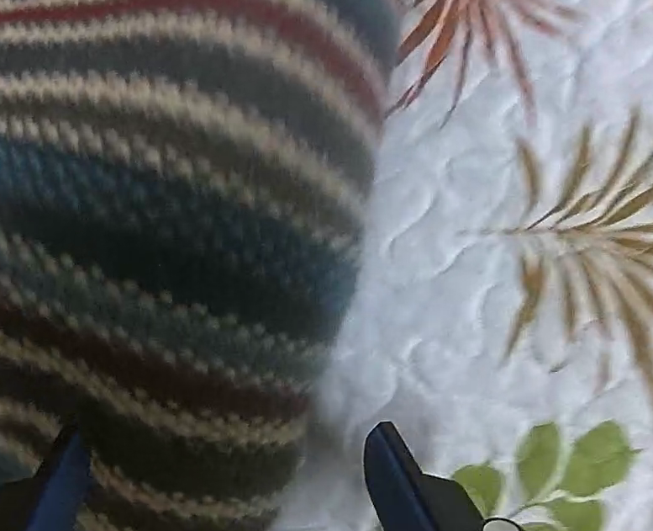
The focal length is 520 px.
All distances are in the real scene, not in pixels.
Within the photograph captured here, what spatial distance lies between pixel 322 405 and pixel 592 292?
100 mm

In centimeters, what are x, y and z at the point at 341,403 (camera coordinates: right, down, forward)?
(0.6, 4.8, 17.6)

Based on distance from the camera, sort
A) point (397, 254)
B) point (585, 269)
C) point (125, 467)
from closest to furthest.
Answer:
point (125, 467)
point (585, 269)
point (397, 254)

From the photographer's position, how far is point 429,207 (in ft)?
0.58

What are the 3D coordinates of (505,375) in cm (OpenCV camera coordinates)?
(5.8, 3.3, 15.4)

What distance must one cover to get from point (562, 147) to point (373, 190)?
0.07 meters

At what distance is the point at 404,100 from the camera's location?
18.8 centimetres

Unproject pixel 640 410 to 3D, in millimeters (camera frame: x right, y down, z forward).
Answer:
(96, 40, 128)

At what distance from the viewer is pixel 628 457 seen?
0.423ft

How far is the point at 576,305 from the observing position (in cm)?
14.7

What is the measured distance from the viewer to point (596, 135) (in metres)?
0.15

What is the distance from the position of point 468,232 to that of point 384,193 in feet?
0.11

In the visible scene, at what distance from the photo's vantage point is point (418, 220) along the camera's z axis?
17.7 cm

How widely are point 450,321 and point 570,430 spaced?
0.05 metres

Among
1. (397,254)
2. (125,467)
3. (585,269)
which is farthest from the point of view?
(397,254)

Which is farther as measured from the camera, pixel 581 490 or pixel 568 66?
pixel 568 66

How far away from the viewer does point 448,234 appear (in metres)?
0.17

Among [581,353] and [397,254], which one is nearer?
[581,353]

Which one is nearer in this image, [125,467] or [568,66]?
[125,467]

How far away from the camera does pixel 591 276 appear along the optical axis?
14.6 cm

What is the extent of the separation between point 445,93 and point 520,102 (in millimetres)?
28

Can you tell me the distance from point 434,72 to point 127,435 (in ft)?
0.53

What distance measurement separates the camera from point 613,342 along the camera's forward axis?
0.14m
